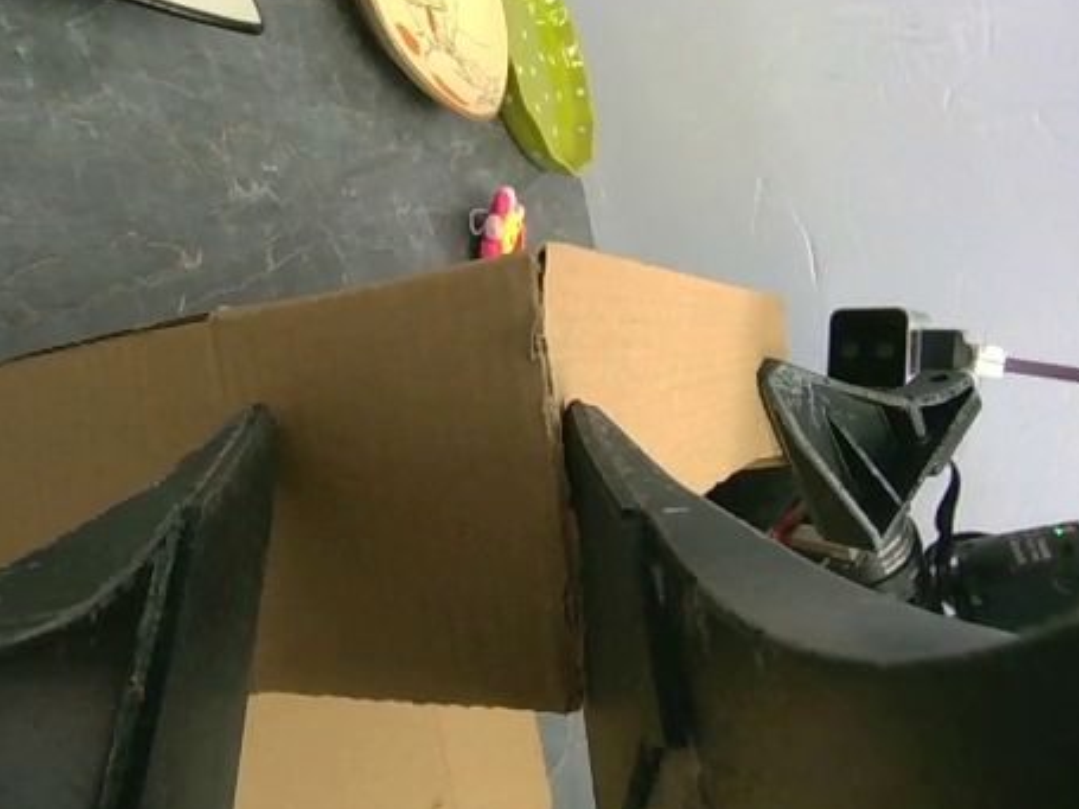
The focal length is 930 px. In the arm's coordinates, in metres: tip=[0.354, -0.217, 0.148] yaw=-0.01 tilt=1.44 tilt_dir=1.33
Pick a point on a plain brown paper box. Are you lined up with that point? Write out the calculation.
Plain brown paper box: at (420, 632)
Going straight down, the gripper lands at: (415, 430)
Error right in the picture ≈ -0.002 m
Error up in the picture ≈ -0.031 m
Picture right, in the arm's axes = (cos(yaw), sin(yaw)) = (cos(-0.01), sin(-0.01)) = (1.000, -0.010)
Picture up, in the arm's axes = (-sin(yaw), cos(yaw)) = (0.010, 1.000)
Move = error right · picture right + error up · picture up = -0.002 · (1.000, -0.010) + (-0.031) · (0.010, 1.000) = (-0.002, -0.031) m
New position = tip + move = (0.354, -0.217) + (-0.002, -0.031) = (0.352, -0.248) m
Length of the move = √((-0.002)² + (-0.031)²) = 0.031 m
Lined up (within 0.02 m)? 0.031 ≥ 0.02, so no
